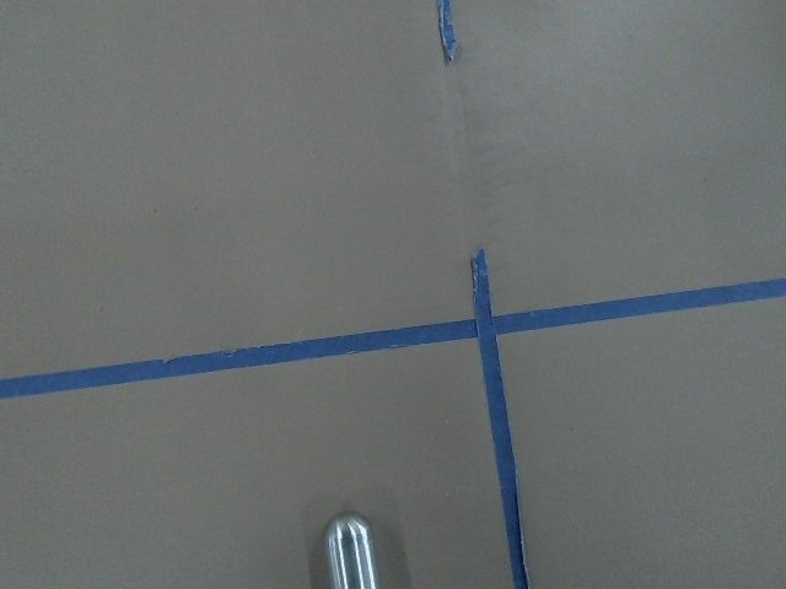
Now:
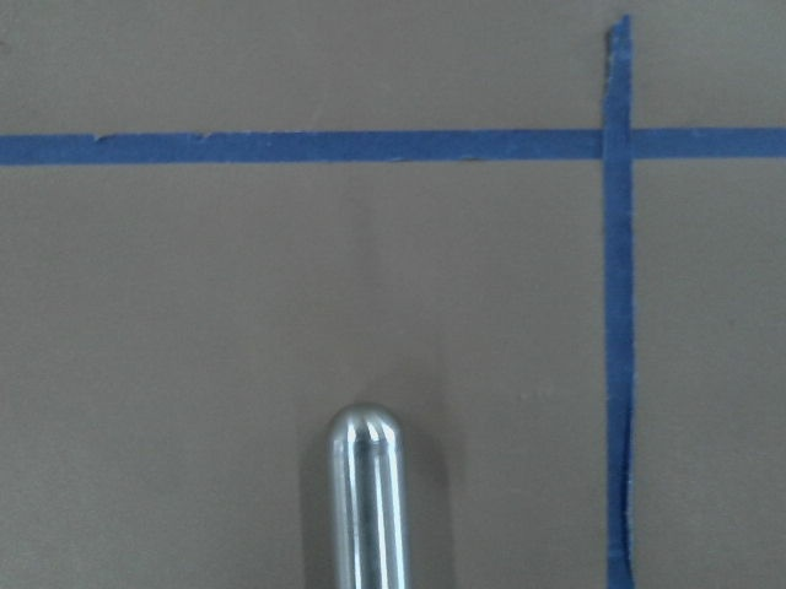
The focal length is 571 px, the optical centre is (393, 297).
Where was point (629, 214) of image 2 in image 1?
[498, 369]
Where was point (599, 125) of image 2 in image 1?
[473, 316]
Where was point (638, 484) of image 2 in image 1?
[529, 543]
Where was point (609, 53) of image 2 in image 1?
[473, 273]
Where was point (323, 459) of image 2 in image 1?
[324, 550]
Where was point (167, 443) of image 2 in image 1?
[221, 552]
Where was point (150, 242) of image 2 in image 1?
[202, 421]
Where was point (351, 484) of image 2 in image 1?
[342, 566]
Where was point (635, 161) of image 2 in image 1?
[498, 336]
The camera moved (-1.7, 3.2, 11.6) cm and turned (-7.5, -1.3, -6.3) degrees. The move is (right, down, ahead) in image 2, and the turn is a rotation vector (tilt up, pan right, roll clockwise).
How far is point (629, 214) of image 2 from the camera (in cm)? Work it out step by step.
Match in image 1: (498, 369)
Lens distortion: small
With the camera's turn undone = (498, 369) rotated by (7.5, 1.3, 6.3) degrees = (506, 306)
Shift in x = 506 - 629 = -123 px
Pixels from centre = 506 - 393 = 113 px
Depth = (focal length * move right - pixels from centre * move ahead) / shift = (571 * (-1.7) - 113 * 11.6) / (-123) = (-970.7 - 1310.8) / (-123) = -2281.5 / (-123) = 18.5 cm
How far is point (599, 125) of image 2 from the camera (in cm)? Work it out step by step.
Match in image 1: (473, 316)
Lens distortion: small
With the camera's turn undone = (473, 316) rotated by (7.5, 1.3, 6.3) degrees = (488, 251)
Shift in y = 251 - 125 = 126 px
Pixels from centre = 251 - 297 = -46 px
Depth = (focal length * move down - pixels from centre * move ahead) / shift = (571 * 3.2 - (-46) * 11.6) / 126 = (1827.2 - (-533.6)) / 126 = 2360.8 / 126 = 18.7 cm
